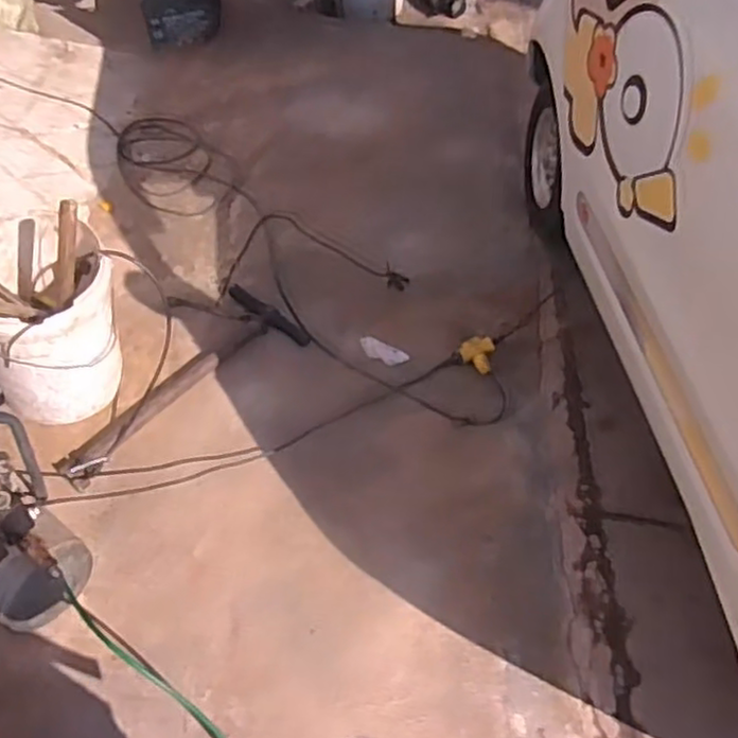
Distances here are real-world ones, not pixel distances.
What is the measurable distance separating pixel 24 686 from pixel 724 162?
1.363 metres

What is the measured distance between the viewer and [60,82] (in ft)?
7.281

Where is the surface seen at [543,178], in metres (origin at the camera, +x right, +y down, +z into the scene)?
(0.481, -0.535, 2.121)

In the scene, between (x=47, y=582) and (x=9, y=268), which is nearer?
(x=47, y=582)

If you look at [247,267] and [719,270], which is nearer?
[719,270]

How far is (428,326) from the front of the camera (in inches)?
73.05

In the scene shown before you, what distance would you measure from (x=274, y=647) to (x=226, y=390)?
1.890 ft

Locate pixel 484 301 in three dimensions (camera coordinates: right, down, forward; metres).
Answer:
(0.296, -0.177, 1.969)

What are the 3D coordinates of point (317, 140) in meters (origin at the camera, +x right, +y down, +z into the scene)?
(-0.164, -0.695, 2.214)

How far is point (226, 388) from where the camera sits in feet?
5.350

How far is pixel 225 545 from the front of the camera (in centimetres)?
143.5

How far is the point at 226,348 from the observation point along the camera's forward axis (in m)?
1.685

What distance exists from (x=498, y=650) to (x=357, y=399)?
60.5 cm

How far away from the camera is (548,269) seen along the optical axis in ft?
6.886

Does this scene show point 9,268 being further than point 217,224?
No

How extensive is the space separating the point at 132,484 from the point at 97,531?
0.412ft

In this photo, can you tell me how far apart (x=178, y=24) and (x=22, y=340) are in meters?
1.381

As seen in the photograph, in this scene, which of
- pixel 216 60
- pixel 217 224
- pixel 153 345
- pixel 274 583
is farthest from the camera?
pixel 216 60

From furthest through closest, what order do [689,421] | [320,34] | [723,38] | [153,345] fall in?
[320,34] > [153,345] > [689,421] > [723,38]

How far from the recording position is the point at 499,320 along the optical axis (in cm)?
193.4

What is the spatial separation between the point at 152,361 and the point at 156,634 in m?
0.654

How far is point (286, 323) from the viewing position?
5.788 ft

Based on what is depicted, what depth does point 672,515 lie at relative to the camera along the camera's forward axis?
5.354 feet
